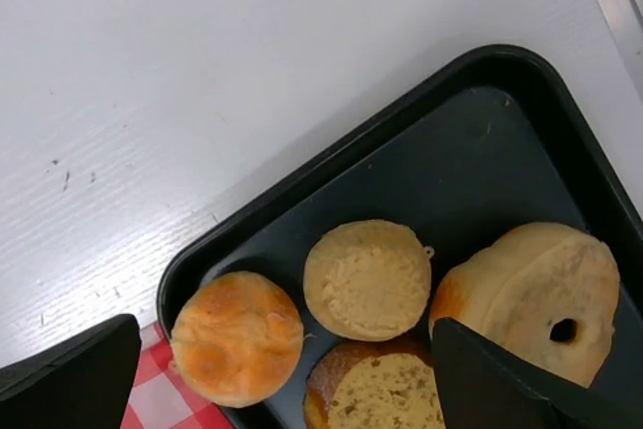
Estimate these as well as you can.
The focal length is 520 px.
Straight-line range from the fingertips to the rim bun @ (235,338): 101 millimeters.
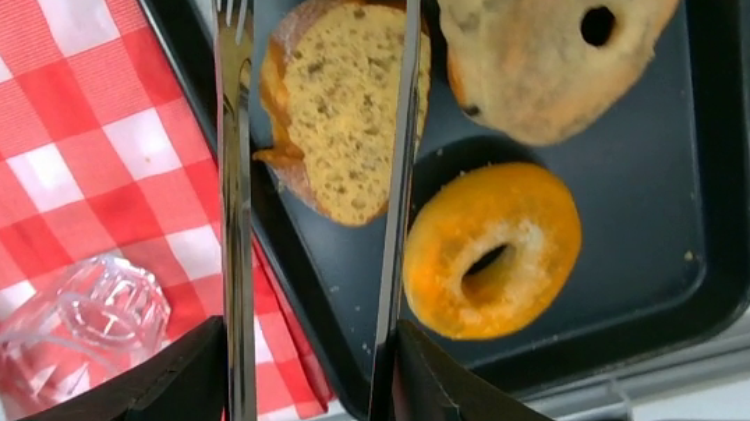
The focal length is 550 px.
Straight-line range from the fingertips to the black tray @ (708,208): 258 millimeters.
